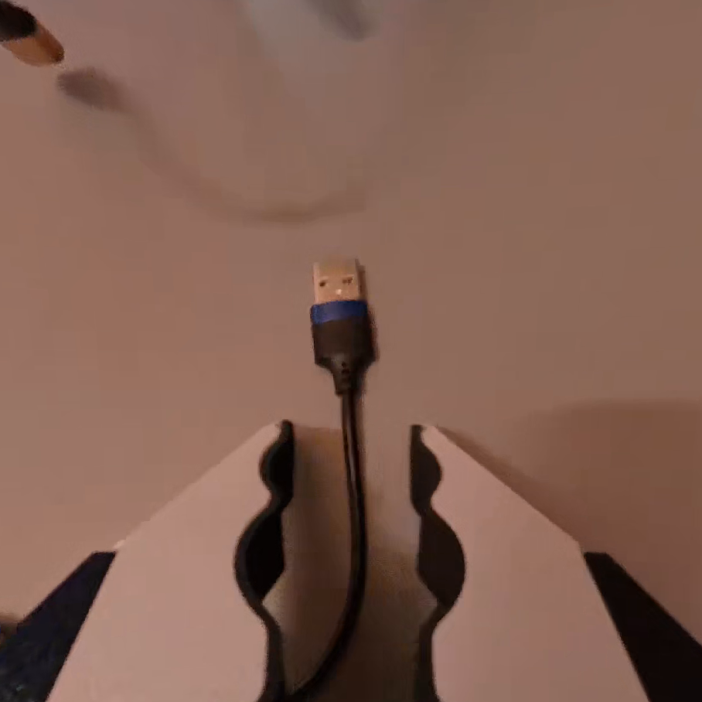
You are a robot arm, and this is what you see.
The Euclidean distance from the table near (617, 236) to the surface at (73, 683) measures sixteen centimetres.
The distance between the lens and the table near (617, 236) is seventeen centimetres.
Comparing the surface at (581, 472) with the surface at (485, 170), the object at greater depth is the surface at (485, 170).
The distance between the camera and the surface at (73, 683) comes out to seven centimetres.
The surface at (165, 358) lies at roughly seventeen centimetres from the camera.
